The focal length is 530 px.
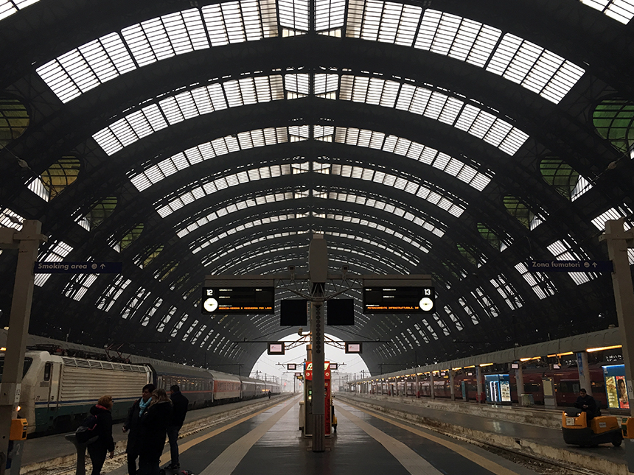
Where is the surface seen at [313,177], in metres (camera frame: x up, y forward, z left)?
(6.08, 53.12, 0.33)

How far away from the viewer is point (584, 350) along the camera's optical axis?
31287 millimetres

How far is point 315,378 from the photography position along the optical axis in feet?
52.0

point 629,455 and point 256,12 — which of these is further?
point 256,12

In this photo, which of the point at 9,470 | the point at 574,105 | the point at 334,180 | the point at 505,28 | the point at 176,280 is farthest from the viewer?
the point at 176,280

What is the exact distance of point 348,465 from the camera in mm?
13192

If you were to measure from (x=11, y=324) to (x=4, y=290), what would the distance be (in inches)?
1381

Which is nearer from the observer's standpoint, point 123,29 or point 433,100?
point 123,29

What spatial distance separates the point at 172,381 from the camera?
43.0 metres

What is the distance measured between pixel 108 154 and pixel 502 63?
28311 mm

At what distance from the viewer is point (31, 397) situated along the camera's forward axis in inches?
850

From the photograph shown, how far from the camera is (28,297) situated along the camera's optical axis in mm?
11129

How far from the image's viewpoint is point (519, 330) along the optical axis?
61791 mm

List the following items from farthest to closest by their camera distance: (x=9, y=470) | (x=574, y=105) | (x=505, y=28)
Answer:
(x=574, y=105), (x=505, y=28), (x=9, y=470)

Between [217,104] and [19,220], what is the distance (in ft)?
54.4

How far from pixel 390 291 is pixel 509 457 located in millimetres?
6458

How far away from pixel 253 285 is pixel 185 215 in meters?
38.5

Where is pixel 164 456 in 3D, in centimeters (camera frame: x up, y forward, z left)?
(-603, 1460, 420)

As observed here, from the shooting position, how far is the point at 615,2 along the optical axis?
25.7 meters

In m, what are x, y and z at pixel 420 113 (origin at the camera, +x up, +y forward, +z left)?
(9.43, 40.20, -7.89)

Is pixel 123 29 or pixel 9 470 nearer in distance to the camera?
pixel 9 470

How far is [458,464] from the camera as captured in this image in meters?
13.5

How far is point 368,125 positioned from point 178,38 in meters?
15.8
